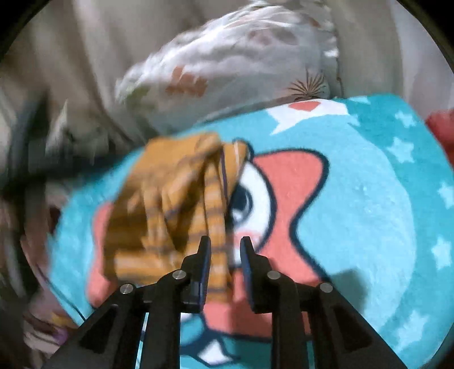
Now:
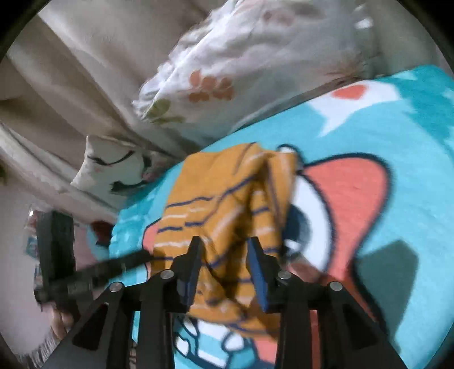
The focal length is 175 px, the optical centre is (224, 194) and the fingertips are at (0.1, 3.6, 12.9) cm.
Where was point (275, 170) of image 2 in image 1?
[228, 155]
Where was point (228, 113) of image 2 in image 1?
[196, 108]
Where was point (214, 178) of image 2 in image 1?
[173, 156]
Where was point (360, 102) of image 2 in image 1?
[311, 113]
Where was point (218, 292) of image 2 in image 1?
[168, 241]
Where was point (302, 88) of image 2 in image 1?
[263, 98]
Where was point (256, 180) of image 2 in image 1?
[211, 159]
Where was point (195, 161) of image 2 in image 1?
[156, 146]
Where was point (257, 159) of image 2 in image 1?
[215, 143]
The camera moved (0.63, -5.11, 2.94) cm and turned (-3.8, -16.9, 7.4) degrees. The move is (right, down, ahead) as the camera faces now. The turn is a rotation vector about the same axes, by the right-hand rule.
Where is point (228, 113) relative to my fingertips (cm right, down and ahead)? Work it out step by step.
In image 1: (196, 108)
Lens distortion: too large to triangulate
Depth ≈ 30.8 cm
Right of the camera ≈ 0.8 cm
Down from the camera ≈ -15.5 cm
Offset = (right, down, depth) - fingertips = (0.8, -15.5, 30.8) - (0.1, 3.6, 12.9) = (0.7, -19.1, 17.9) cm
Would the fingertips close on that exact spot? no
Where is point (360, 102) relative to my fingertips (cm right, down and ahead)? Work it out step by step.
In image 1: (311, 113)
Lens distortion: too large to triangulate
Depth ≈ 16.9 cm
Right of the camera ≈ 19.8 cm
Down from the camera ≈ -13.4 cm
Offset = (right, down, depth) - fingertips = (19.8, -13.4, 16.9) - (0.1, 3.6, 12.9) = (19.7, -17.0, 4.0) cm
Would the fingertips close on that exact spot? no
